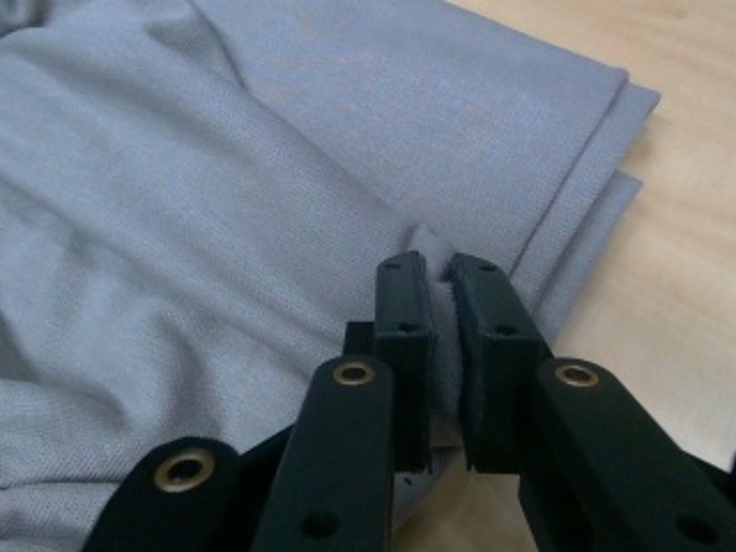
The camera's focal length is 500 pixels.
closer to camera: pixel (x=51, y=463) or pixel (x=42, y=56)?
Pixel (x=51, y=463)
the camera and pixel (x=238, y=330) more than 0.2 m apart? (yes/no)
No
How far from the camera would you say pixel (x=520, y=286) is (meters)?
0.099 m
the depth at pixel (x=60, y=171) (meters)?
0.126 m
Estimate the camera's range to pixel (x=364, y=217). In meters, please.
0.109 m
Estimate how far from the lens pixel (x=435, y=198) is. In meters, please.
0.115 m
What's the spatial distance between pixel (x=435, y=198) and pixel (x=51, y=463) (meters)?
0.092 m
distance pixel (x=364, y=217) and pixel (x=238, y=330)
In meters, please.
0.035 m
